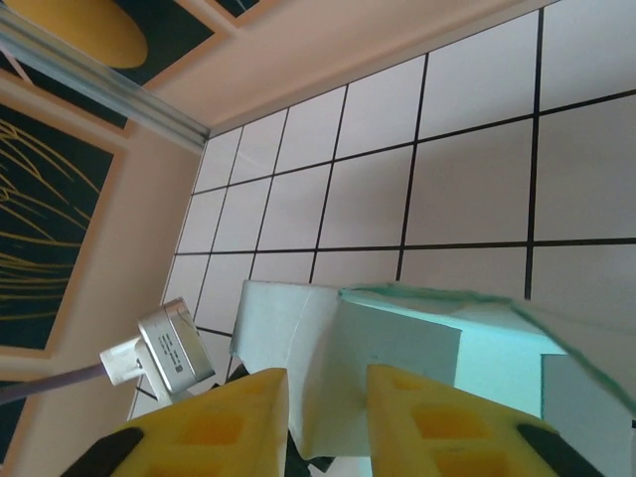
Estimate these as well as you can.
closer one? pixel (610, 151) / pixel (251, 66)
pixel (610, 151)
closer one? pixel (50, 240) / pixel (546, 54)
pixel (546, 54)
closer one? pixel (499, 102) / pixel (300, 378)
pixel (300, 378)
